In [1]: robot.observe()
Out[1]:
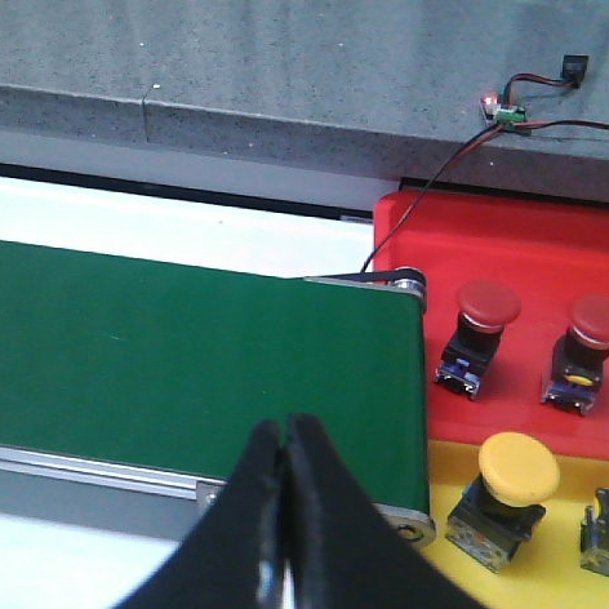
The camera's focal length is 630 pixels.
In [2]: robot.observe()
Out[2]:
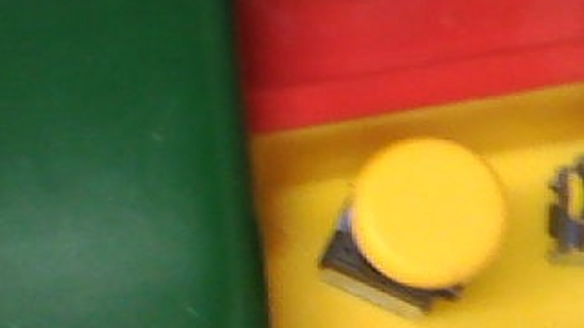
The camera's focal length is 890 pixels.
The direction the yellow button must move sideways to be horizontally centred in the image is left.
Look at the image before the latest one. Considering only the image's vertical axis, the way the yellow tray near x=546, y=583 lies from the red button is down.
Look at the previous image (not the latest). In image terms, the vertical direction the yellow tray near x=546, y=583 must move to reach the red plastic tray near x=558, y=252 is up.
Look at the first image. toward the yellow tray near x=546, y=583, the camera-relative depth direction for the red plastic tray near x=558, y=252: closer
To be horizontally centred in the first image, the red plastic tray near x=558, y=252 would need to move left.
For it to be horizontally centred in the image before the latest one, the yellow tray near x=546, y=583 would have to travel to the left.
